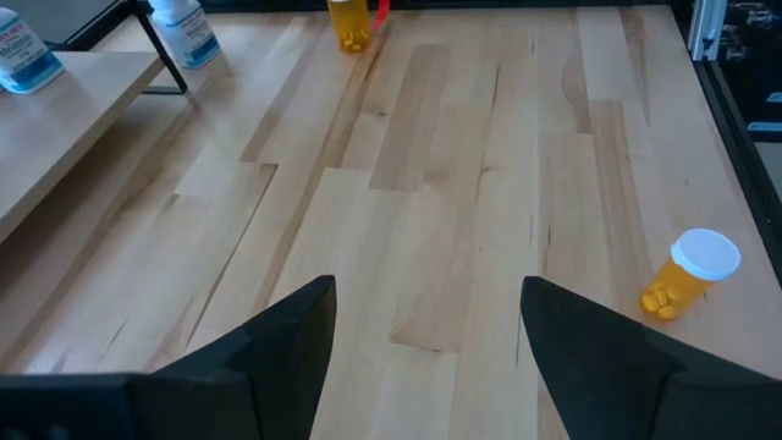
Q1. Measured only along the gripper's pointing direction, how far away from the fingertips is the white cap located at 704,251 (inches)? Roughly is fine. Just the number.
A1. 3

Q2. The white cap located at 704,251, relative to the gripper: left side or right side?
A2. right

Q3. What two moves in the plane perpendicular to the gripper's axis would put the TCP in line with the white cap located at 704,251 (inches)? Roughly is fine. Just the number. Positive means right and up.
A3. (6, -1)

